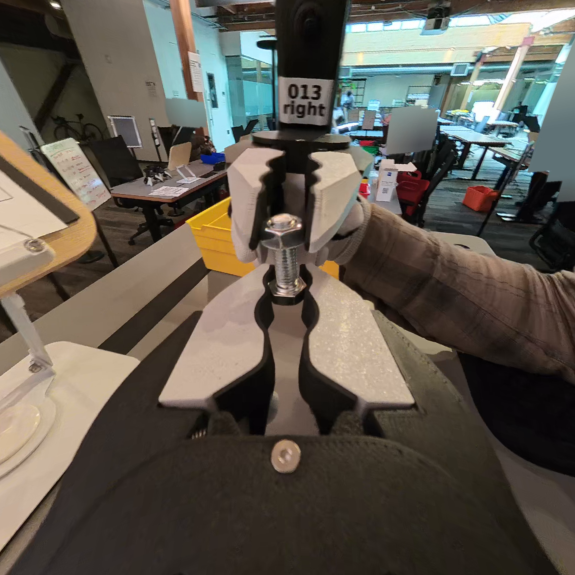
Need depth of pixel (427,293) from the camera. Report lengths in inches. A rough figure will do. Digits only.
10
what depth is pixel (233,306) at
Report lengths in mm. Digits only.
96
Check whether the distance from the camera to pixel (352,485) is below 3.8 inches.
yes
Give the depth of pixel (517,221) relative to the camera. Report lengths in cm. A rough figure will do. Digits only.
341
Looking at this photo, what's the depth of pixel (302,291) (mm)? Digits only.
108
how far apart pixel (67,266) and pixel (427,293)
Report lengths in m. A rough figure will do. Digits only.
3.38
